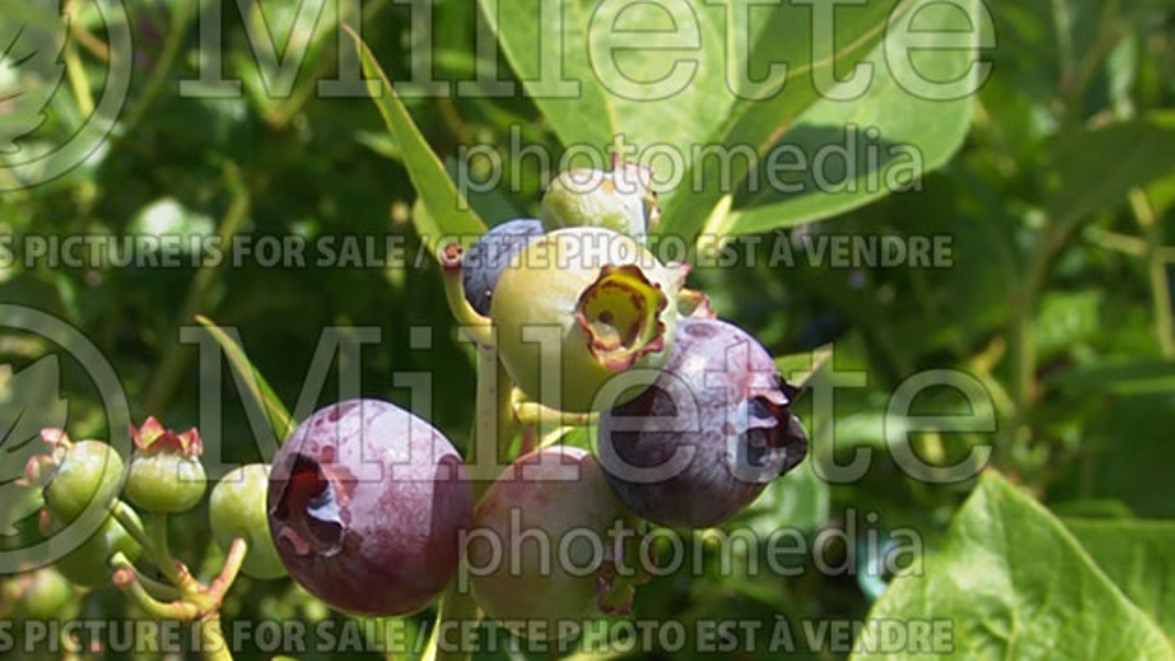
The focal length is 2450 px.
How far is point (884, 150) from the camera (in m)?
0.206
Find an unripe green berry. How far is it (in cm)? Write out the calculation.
Location: (581, 314)
Opposite edges: (503, 359), (664, 266)
Size in the image = √((664 − 503)² + (359 − 266)²) = 186 px
Actual size ≈ 1.2 cm
Distance from the camera = focal length × actual size / size in the image = 2450 × 1.2 / 186 = 15.8 cm
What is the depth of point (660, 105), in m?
0.199
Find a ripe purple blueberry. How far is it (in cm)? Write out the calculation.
Location: (368, 508)
Opposite edges: (337, 404), (402, 615)
Size in the image = √((402 − 337)² + (615 − 404)²) = 221 px
Actual size ≈ 1.4 cm
Distance from the camera = focal length × actual size / size in the image = 2450 × 1.4 / 221 = 15.5 cm
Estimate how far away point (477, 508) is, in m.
0.156
